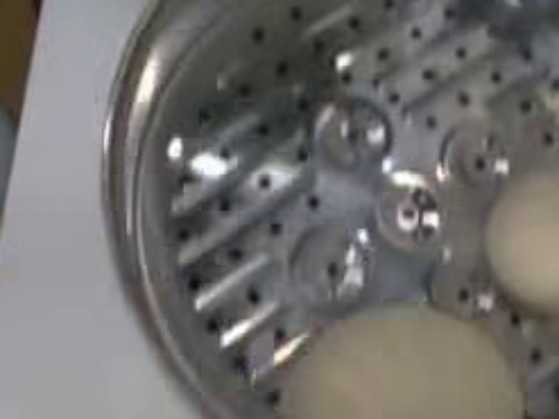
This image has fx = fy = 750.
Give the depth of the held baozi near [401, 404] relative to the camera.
~228 mm
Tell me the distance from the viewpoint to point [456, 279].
~392 mm
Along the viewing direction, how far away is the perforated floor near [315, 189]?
~401 mm
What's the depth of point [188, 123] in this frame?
~405 mm
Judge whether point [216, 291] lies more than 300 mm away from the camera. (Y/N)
Y
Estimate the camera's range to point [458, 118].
~416 mm
